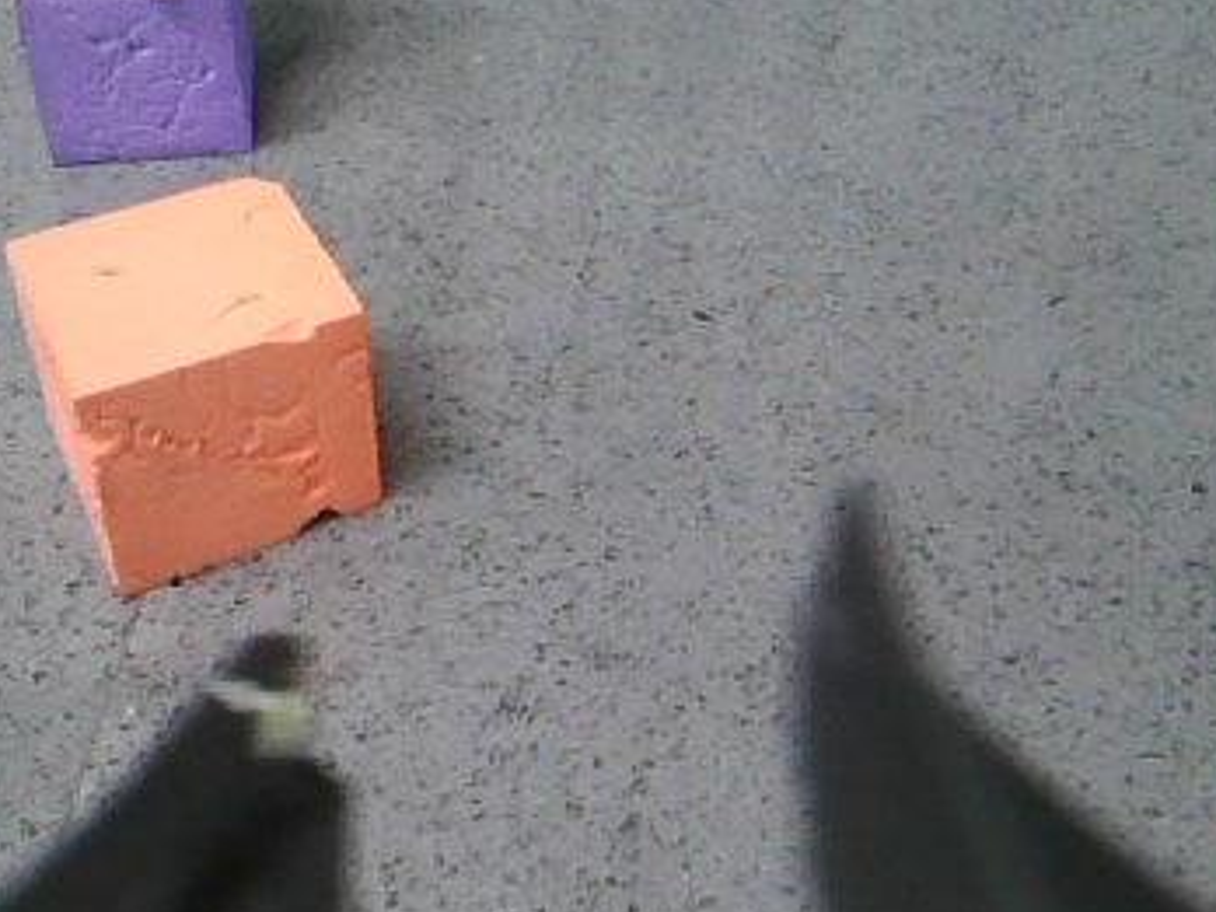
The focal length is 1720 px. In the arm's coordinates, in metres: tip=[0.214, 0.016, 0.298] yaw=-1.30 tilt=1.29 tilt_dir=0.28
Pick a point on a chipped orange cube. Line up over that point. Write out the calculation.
Chipped orange cube: at (193, 319)
Spot straight below the gripper: below the image
Error right in the image ≈ -0.081 m
Error up in the image ≈ 0.210 m
Image right, in the arm's axes = (cos(yaw), sin(yaw)) = (cos(-1.30), sin(-1.30)) = (0.267, -0.964)
Image up, in the arm's axes = (-sin(yaw), cos(yaw)) = (0.964, 0.267)
Move = error right · image right + error up · image up = -0.081 · (0.267, -0.964) + 0.210 · (0.964, 0.267) = (0.181, 0.134) m
Goal = tip + move = (0.214, 0.016) + (0.181, 0.134) = (0.395, 0.150) m
Distance to move = √(0.181² + 0.134²) = 0.225 m
Lined up already (within 0.02 m)? 0.225 ≥ 0.02, so no
